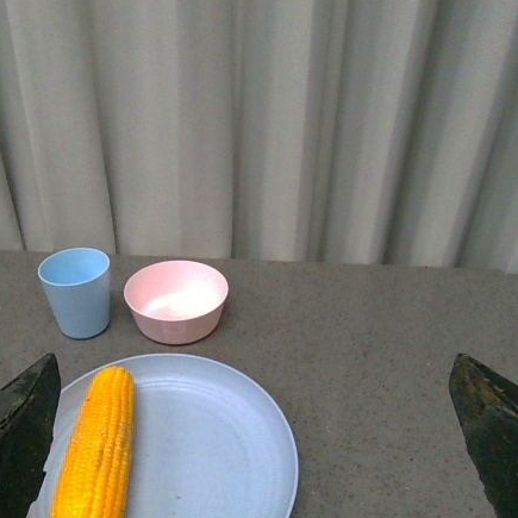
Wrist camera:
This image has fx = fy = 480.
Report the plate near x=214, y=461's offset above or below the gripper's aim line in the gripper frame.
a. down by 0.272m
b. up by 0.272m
a
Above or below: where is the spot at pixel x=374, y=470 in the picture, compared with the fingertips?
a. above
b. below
b
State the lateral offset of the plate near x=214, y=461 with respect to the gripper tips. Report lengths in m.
left by 0.002m
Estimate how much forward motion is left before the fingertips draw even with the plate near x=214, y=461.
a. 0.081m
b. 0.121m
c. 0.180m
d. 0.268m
c
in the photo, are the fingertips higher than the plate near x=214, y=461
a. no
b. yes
b
